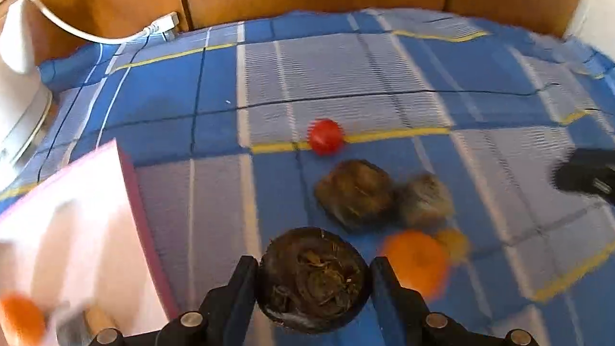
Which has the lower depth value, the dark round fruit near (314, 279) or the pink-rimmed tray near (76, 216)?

Looks like the dark round fruit.

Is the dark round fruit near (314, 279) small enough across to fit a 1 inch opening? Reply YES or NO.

NO

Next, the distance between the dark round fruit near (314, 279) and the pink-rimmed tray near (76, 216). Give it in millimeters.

The distance is about 194 millimeters.

